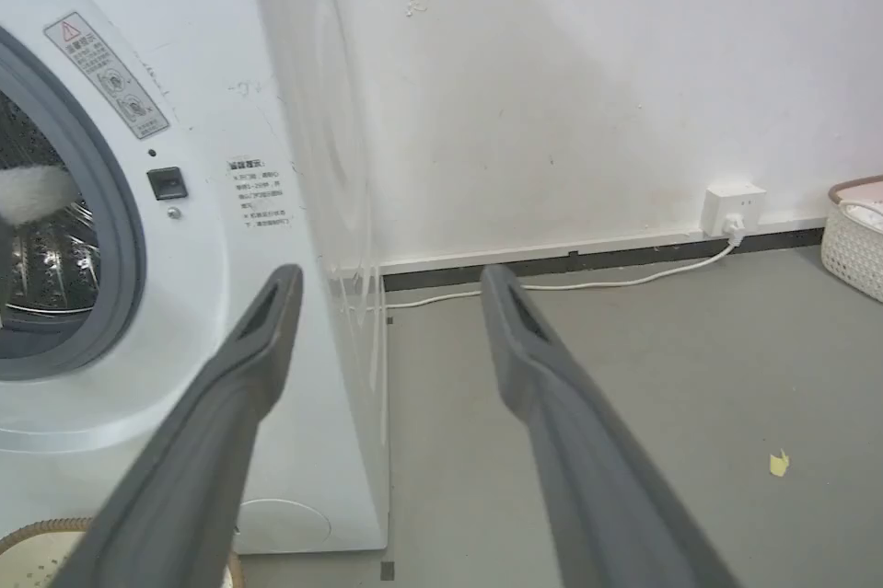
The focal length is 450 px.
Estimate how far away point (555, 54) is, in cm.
75.6
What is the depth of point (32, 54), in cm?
28.5
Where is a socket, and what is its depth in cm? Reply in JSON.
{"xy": [737, 198], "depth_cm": 89.2}
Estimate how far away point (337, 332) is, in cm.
36.9
